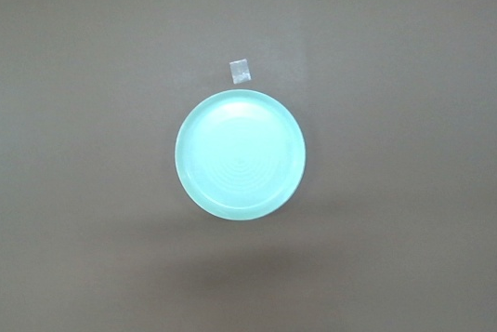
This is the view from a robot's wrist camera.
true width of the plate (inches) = 7.4
